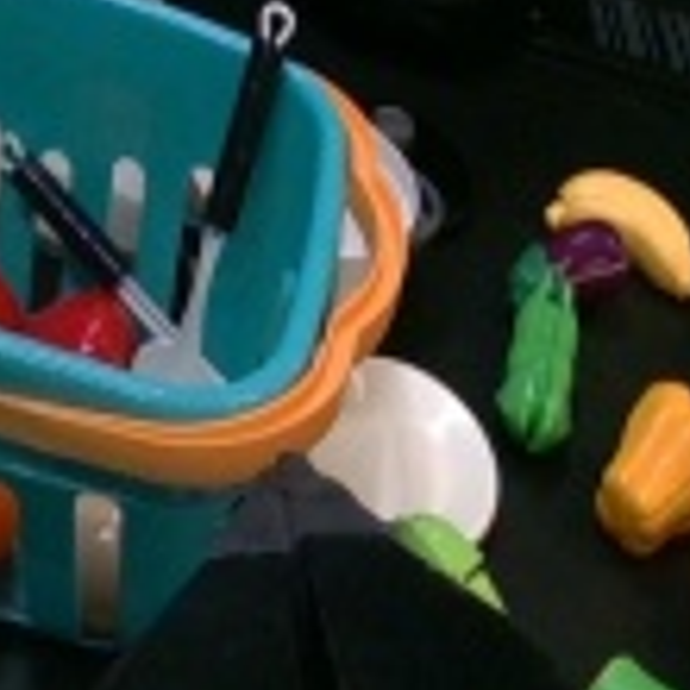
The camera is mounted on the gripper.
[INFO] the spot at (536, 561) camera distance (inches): 17.1
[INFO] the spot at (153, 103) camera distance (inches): 15.3
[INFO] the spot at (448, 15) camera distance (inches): 27.3
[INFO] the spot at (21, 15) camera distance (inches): 15.0
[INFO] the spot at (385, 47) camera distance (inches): 27.0
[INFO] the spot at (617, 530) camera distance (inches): 17.4
